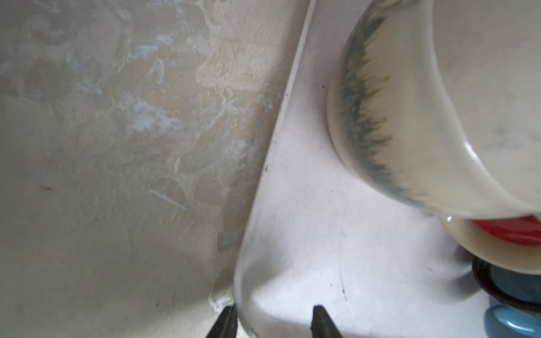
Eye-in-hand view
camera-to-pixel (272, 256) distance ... 11.6 cm
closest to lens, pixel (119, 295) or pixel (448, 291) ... Pixel (119, 295)
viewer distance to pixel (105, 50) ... 10.8 cm
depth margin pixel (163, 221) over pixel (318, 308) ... 2.6 cm
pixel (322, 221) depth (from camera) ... 12.0 cm
